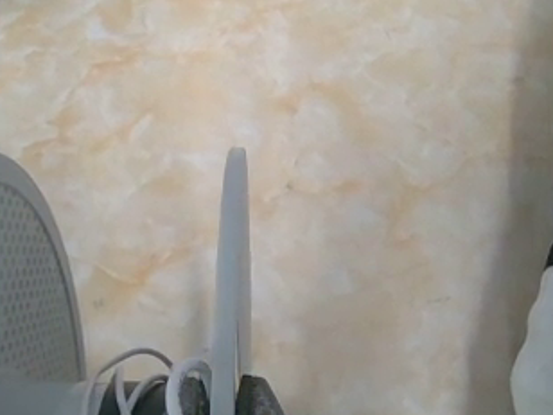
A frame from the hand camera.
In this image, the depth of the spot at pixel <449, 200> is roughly 17 inches.
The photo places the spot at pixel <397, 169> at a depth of 17 inches.
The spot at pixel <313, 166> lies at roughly 17 inches from the camera.
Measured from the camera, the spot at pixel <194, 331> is 17 inches away.
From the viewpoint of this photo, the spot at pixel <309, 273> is 17 inches away.
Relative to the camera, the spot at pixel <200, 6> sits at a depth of 18 inches.
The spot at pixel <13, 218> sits 8 inches from the camera.
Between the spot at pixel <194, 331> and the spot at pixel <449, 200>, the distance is 6 inches.
